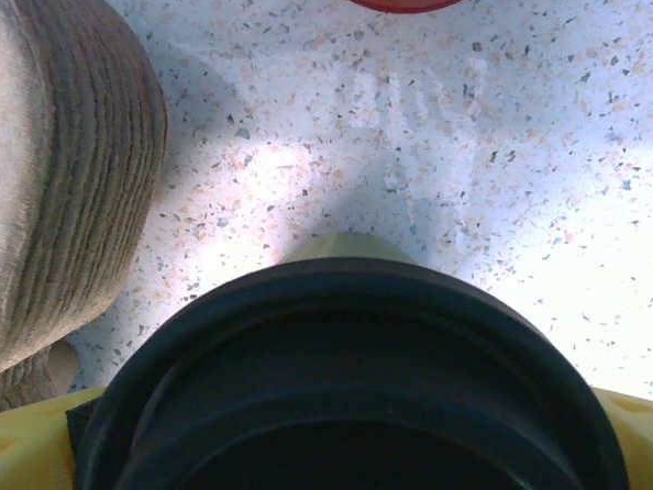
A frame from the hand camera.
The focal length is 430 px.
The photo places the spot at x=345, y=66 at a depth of 0.157 meters.
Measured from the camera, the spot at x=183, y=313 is 0.064 meters away.
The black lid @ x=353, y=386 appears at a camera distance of 0.052 meters.
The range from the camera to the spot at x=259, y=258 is 0.173 meters.
